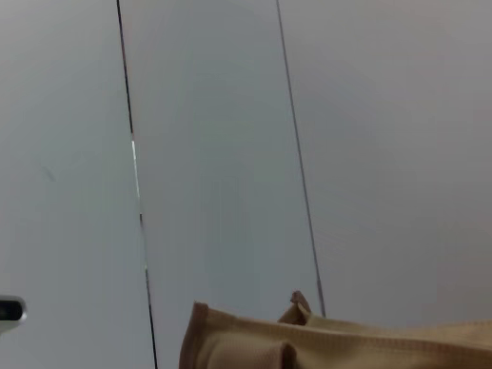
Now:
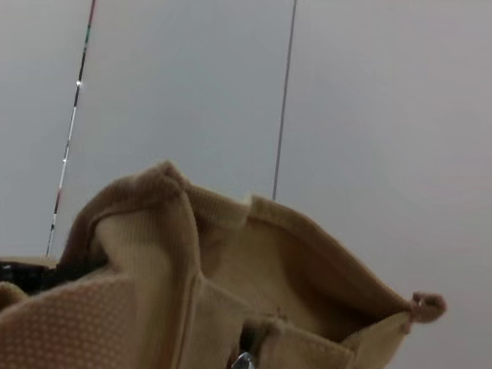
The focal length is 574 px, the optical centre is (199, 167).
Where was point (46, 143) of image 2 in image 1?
[118, 186]
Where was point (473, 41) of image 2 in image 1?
[430, 14]
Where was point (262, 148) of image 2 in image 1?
[285, 150]
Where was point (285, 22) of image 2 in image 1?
[275, 33]
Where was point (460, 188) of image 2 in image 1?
[449, 149]
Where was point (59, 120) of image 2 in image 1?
[123, 163]
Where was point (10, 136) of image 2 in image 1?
[88, 190]
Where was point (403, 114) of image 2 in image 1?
[389, 93]
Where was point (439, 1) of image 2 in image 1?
out of view
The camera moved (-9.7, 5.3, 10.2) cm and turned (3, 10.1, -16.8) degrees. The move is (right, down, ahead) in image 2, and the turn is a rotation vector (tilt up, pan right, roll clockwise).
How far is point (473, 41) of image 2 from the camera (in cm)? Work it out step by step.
Same point in image 1: (430, 14)
Lens distortion: small
With the camera's turn undone = (430, 14) rotated by (-3, -10.1, 16.8) degrees = (346, 107)
Parallax in x = 346 - 473 = -127 px
Pixels from centre = 346 - 199 = 147 px
Depth = (focal length * move right - pixels from centre * move ahead) / parallax = (574 * (-9.7) - 147 * 10.2) / (-127) = (-5567.8 - 1499.4) / (-127) = -7067.2 / (-127) = 55.6 cm
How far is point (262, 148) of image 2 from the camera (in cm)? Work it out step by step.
Same point in image 1: (285, 150)
Lens distortion: small
With the camera's turn undone = (285, 150) rotated by (-3, -10.1, 16.8) degrees = (181, 190)
Parallax in x = 181 - 262 = -81 px
Pixels from centre = 181 - 199 = -18 px
Depth = (focal length * move right - pixels from centre * move ahead) / parallax = (574 * (-9.7) - (-18) * 10.2) / (-81) = (-5567.8 - (-183.6)) / (-81) = -5384.2 / (-81) = 66.5 cm
